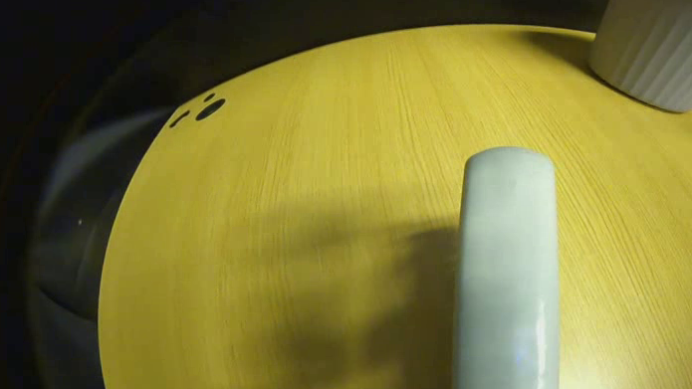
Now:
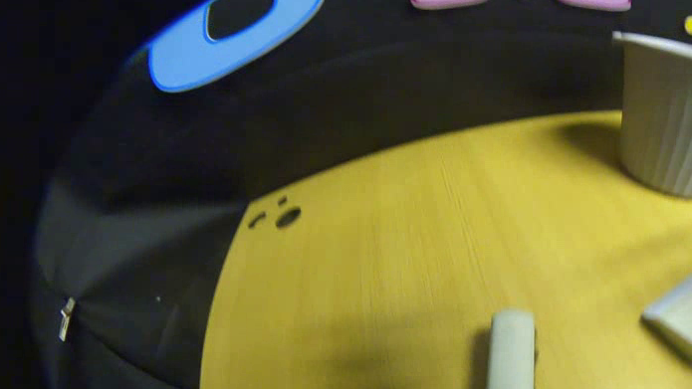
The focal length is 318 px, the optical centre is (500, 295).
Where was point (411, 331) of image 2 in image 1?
[322, 221]
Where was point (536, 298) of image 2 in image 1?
hidden
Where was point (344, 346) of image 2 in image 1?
[243, 244]
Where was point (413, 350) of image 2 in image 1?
[322, 244]
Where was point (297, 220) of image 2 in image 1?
[218, 111]
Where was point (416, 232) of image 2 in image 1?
[345, 114]
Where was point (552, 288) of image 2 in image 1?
hidden
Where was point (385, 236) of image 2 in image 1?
[309, 119]
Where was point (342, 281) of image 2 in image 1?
[252, 170]
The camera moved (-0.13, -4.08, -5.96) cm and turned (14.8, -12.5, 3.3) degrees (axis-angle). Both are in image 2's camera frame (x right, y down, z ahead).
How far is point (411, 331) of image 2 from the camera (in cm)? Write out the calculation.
Same point in image 1: (322, 221)
Lens distortion: too large to triangulate
Depth by eye: about 31.6 cm
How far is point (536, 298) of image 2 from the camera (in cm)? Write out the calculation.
Same point in image 1: hidden, so can't triangulate
Depth by eye: about 32.2 cm
